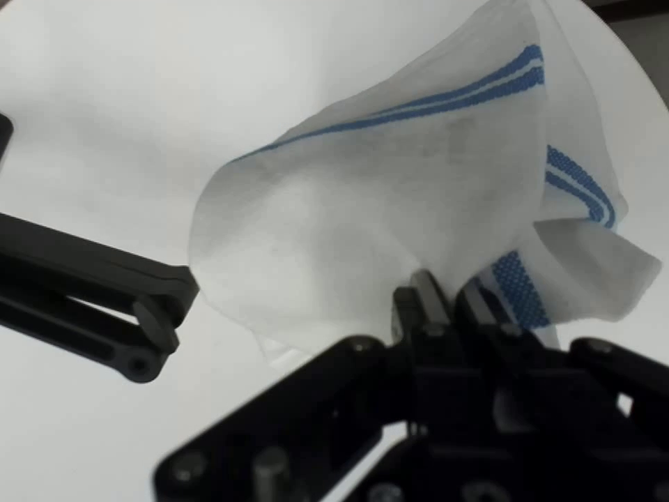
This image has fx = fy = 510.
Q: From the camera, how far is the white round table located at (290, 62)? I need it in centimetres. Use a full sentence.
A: The z-distance from the camera to the white round table located at (290, 62) is 49.5 centimetres.
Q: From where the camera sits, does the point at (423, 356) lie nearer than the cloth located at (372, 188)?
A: Yep
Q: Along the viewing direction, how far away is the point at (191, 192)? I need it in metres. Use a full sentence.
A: Relative to the camera, the point at (191, 192) sits at a depth of 0.535 metres.
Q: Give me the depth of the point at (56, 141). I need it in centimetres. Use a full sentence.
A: The range from the camera to the point at (56, 141) is 51.9 centimetres.
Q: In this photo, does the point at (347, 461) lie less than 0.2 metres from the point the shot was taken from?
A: Yep
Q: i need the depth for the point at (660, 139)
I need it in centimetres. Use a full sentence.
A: In this image, the depth of the point at (660, 139) is roughly 49.0 centimetres.
